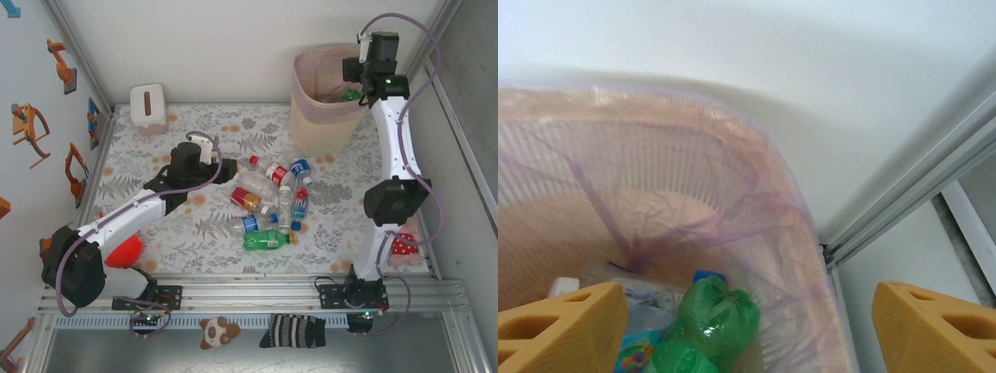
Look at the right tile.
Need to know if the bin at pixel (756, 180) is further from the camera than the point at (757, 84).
no

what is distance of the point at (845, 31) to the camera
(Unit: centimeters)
That's 26.8cm.

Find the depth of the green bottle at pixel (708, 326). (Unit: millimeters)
About 217mm from the camera.

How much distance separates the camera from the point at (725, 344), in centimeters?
It's roughly 22.2cm from the lens.

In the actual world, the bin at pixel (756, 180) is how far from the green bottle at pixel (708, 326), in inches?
My estimate is 4.3in.

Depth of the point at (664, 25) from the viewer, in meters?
Close to 0.252m.

